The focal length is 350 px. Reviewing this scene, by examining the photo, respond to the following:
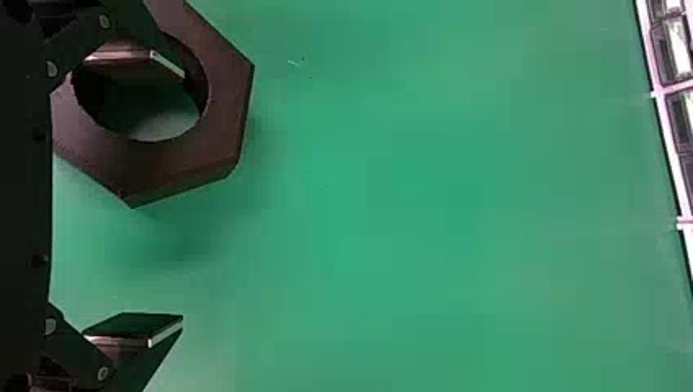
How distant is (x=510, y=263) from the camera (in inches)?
11.93

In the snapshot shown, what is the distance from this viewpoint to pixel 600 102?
391mm

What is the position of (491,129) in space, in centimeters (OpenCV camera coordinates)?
(12.6, -6.1, 31.0)

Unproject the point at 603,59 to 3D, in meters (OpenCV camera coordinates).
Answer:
(0.296, -0.162, 0.403)

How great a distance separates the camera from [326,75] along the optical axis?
0.244 meters

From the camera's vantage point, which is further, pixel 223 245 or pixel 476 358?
pixel 476 358

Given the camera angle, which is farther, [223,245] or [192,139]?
[223,245]

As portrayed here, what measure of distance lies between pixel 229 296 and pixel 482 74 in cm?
27.6

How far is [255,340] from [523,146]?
282mm

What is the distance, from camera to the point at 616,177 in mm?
389

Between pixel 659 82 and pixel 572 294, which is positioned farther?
pixel 659 82

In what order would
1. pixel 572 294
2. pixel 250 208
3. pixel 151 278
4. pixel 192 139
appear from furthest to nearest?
pixel 572 294 → pixel 250 208 → pixel 151 278 → pixel 192 139

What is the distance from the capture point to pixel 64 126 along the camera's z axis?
5.22 inches

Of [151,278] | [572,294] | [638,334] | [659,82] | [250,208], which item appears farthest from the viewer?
[659,82]

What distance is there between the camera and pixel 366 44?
0.859ft

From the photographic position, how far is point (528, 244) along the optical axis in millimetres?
315

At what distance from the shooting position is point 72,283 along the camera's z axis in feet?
0.558

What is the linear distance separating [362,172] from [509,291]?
16.7 centimetres

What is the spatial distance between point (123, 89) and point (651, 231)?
20.91 inches

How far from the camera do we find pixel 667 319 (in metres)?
0.403

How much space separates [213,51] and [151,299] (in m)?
0.130

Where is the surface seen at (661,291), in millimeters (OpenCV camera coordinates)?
(362, 107, 403)

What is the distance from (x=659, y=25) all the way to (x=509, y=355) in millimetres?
438
